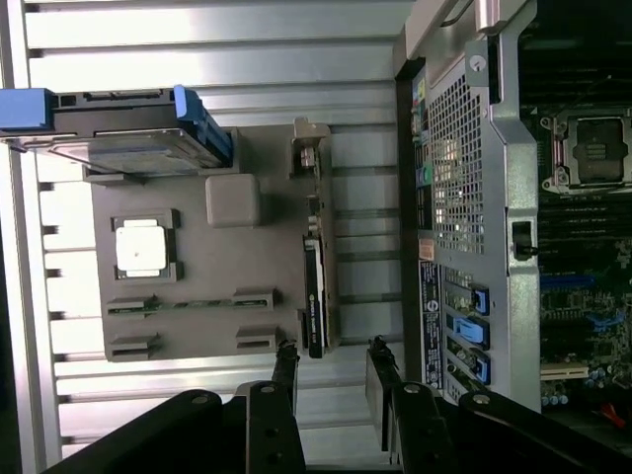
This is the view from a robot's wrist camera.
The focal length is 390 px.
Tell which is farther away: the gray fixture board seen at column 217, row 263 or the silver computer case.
the gray fixture board
